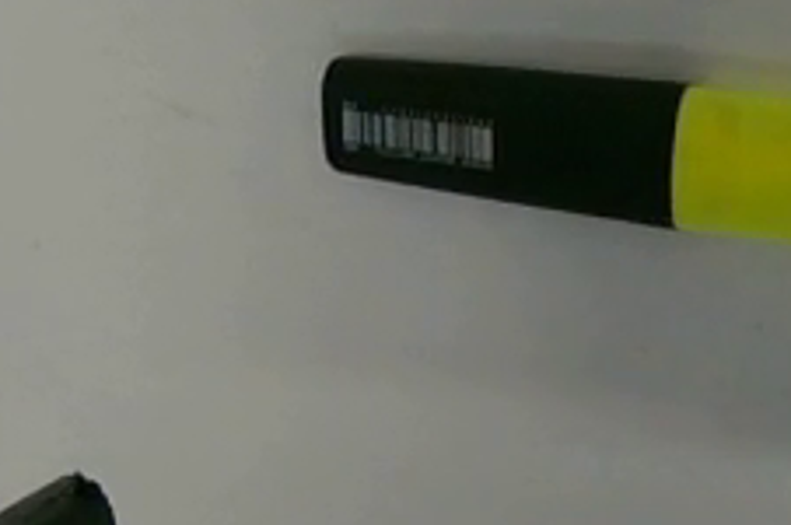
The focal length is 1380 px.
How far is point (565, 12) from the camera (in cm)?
25.9
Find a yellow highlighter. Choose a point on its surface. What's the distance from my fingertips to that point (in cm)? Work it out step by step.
Where the fingertips would meet: at (506, 504), depth: about 14.9 cm
Yellow highlighter: at (635, 148), depth: about 24.9 cm
Ahead = object depth - fingertip depth = 24.9 - 14.9 = 10.0 cm
Right of the fingertips: about 2.1 cm
Down from the fingertips: about -5.0 cm
Total distance = sqrt(ahead^2 + right^2 + down^2) = sqrt(10.0^2 + 2.1^2 + (-5.0)^2) = 11.4 cm
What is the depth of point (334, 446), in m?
0.319
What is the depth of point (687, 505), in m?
0.293
